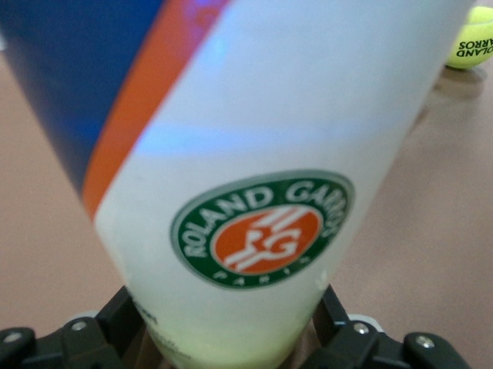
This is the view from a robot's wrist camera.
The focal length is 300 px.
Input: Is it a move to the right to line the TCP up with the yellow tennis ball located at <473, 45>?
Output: Yes
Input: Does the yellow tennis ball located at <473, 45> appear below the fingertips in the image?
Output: No
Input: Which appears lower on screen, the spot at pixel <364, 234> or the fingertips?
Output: The fingertips
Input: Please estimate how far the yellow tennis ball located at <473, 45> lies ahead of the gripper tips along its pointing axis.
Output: Roughly 19.9 cm
